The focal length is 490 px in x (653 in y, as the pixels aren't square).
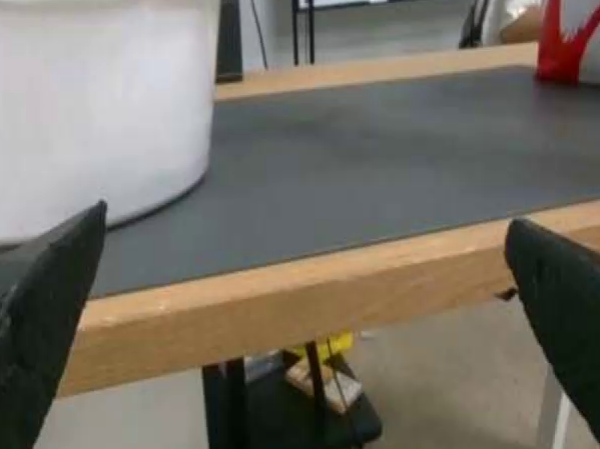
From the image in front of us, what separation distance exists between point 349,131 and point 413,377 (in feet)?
3.89

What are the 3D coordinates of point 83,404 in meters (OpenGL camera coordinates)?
(-0.420, -0.263, -0.916)

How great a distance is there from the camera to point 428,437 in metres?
1.31

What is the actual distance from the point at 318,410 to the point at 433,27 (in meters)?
2.58

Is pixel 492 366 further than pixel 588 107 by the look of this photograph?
Yes

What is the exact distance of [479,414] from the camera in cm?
137.7

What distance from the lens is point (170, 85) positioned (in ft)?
0.89

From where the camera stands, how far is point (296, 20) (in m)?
2.72

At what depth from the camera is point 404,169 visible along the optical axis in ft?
1.12

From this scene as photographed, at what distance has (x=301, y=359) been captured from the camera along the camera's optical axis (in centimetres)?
142.3

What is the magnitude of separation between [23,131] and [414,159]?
25.6 cm

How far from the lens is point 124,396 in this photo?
0.94m

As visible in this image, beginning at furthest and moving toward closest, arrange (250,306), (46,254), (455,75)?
(455,75), (250,306), (46,254)

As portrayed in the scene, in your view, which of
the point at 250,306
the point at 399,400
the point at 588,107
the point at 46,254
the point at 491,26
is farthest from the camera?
the point at 491,26

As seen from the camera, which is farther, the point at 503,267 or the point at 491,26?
the point at 491,26

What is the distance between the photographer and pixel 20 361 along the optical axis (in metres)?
0.09

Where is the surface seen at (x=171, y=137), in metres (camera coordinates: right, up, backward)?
(-0.076, 0.039, -0.285)

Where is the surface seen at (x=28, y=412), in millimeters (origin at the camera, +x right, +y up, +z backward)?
(-52, -27, -90)

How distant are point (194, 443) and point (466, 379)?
2.853 ft

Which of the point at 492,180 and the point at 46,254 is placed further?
the point at 492,180

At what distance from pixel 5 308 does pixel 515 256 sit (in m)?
0.11

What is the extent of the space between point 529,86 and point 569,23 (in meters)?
0.06

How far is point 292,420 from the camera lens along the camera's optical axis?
124.2cm
